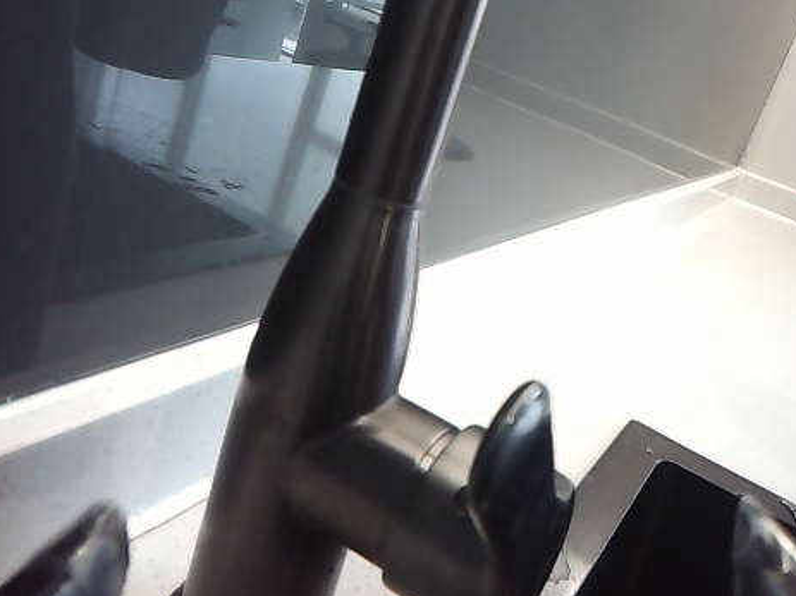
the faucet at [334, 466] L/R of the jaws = Left.
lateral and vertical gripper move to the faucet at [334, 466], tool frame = 1 in left, then 3 in down.
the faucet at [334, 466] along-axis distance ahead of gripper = 3 in.
